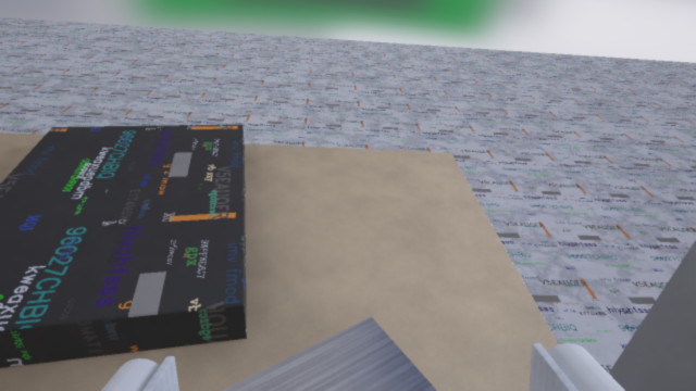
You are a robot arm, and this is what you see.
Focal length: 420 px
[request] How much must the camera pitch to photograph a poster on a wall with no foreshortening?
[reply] 32°
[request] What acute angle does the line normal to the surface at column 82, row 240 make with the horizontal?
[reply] 90°
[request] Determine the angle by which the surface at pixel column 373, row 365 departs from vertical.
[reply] 90°
